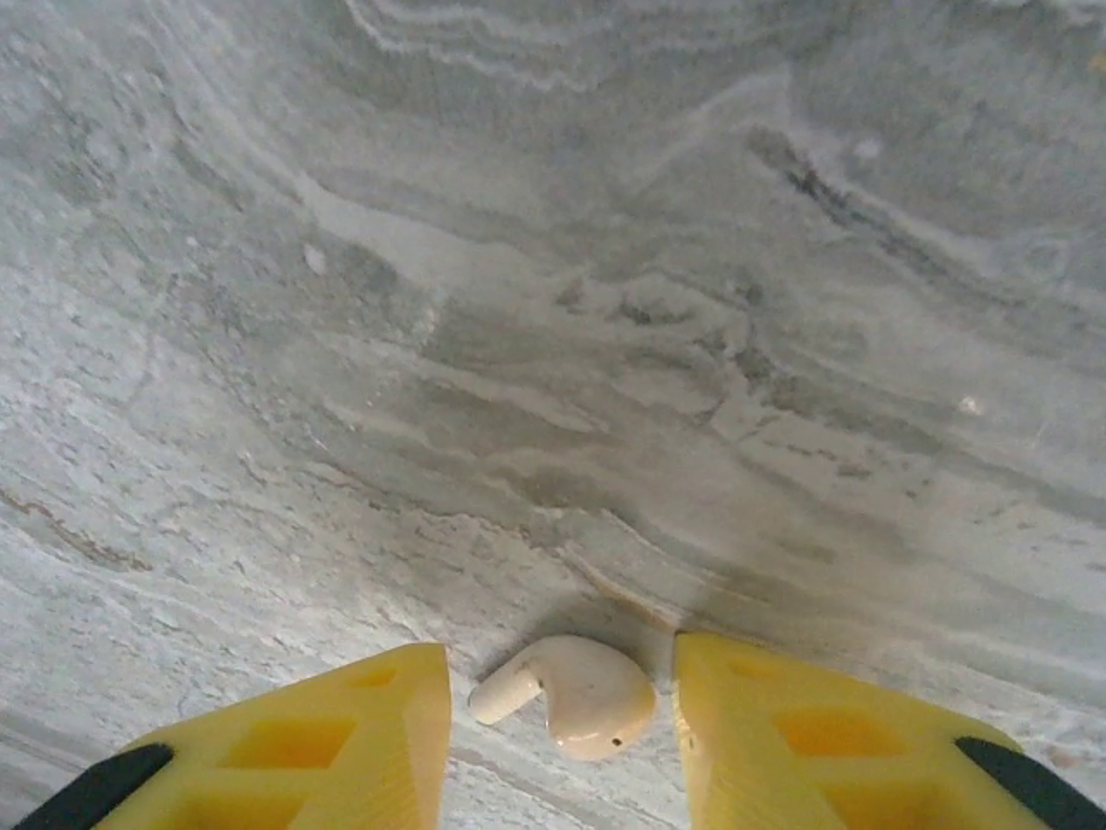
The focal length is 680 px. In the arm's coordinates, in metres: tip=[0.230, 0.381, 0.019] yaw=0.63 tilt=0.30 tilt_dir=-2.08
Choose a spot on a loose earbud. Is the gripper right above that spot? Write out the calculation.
Loose earbud: pixel (579, 694)
Where the gripper would land: (562, 671)
Offset right in the image ≈ 0.003 m
Offset up in the image ≈ 0.001 m
Image right, in the arm's axes = (cos(yaw), sin(yaw)) = (cos(0.63), sin(0.63)) = (0.808, 0.589)
Image up, in the arm's axes = (-sin(yaw), cos(yaw)) = (-0.589, 0.808)
Move = offset right × image right + offset up × image up = 0.003 × (0.808, 0.589) + 0.001 × (-0.589, 0.808) = (0.002, 0.003) m
Goal = tip + move = (0.230, 0.381) + (0.002, 0.003) = (0.232, 0.384) m
Distance to move = √(0.002² + 0.003²) = 0.004 m
Lined up (within 0.02 m)? 0.004 < 0.02, so yes
